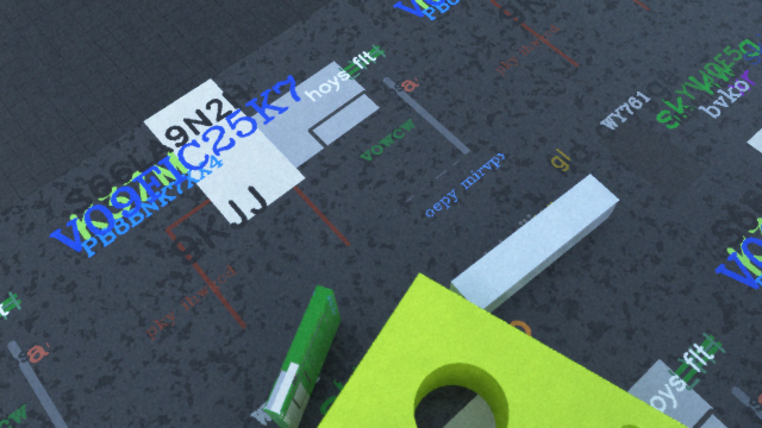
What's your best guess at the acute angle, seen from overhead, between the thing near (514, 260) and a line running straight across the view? 38 degrees
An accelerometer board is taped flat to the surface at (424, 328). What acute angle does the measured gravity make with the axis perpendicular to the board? 0 degrees
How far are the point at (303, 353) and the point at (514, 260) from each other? 11 centimetres
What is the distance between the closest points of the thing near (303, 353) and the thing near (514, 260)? 5 centimetres
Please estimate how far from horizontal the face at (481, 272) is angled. 0 degrees
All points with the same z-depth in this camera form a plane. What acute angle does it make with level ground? 27 degrees
